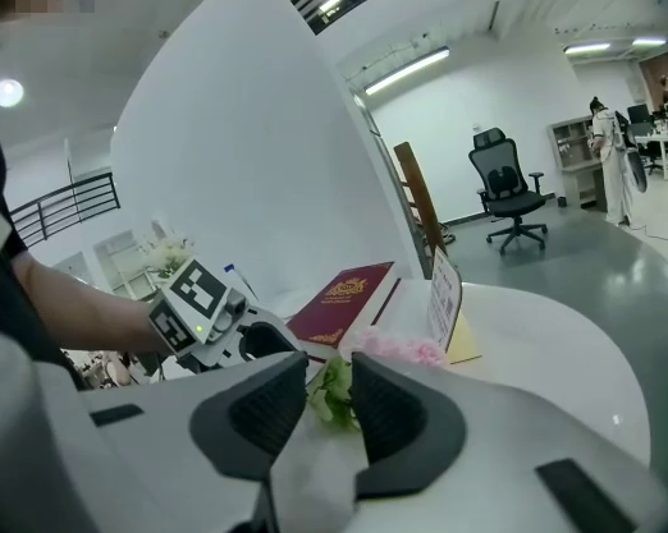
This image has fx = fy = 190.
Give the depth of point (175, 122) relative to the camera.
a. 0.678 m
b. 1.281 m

a

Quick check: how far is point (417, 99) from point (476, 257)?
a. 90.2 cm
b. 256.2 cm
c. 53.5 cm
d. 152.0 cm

b

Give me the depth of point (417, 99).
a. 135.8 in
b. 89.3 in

b

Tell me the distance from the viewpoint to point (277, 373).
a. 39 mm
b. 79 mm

b

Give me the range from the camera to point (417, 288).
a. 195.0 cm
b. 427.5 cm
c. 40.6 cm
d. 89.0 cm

c

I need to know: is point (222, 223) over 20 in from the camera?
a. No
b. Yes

b

